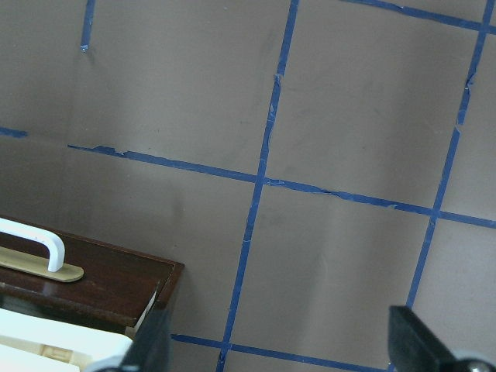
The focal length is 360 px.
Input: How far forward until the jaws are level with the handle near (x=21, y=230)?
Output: roughly 0.151 meters
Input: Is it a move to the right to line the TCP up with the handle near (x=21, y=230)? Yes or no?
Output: no
